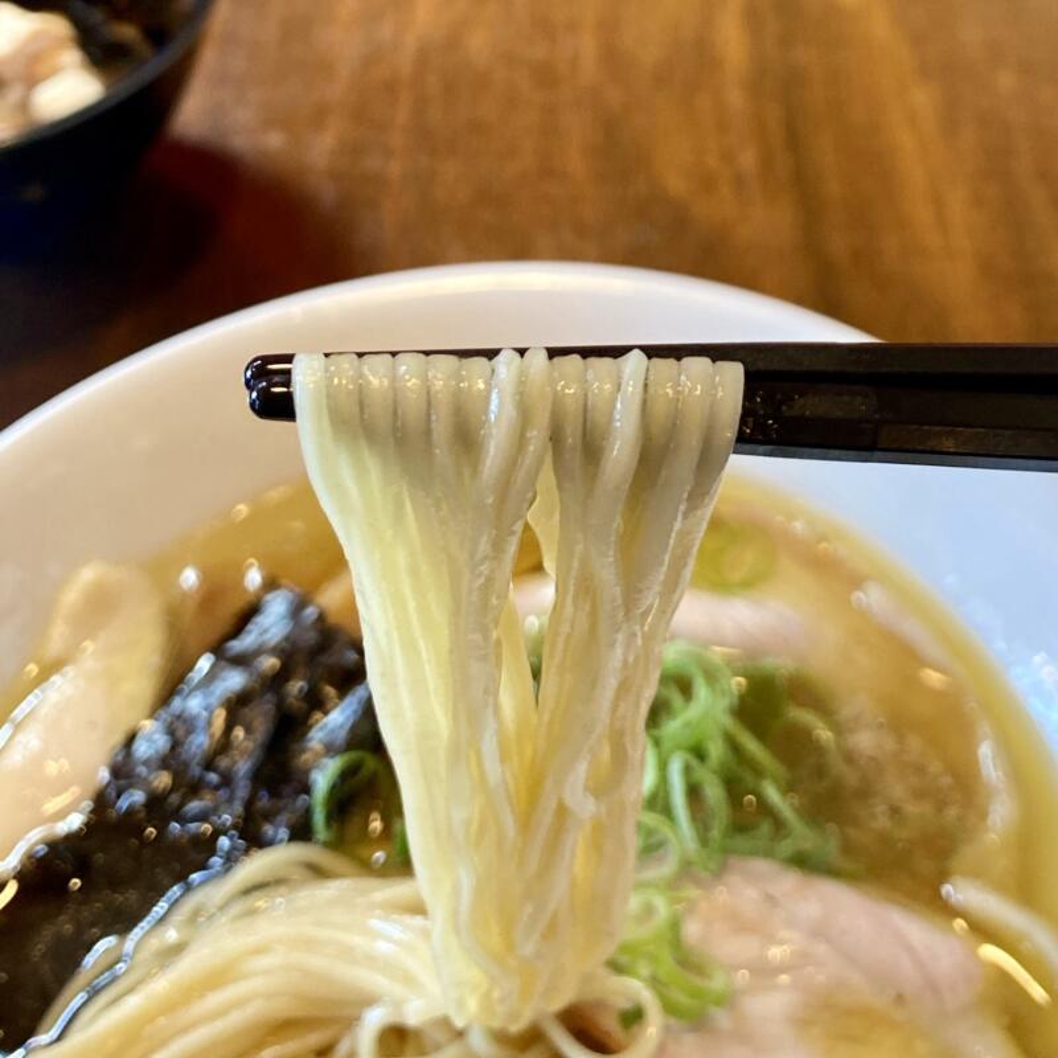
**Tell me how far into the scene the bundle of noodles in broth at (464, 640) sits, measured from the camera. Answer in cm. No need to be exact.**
19

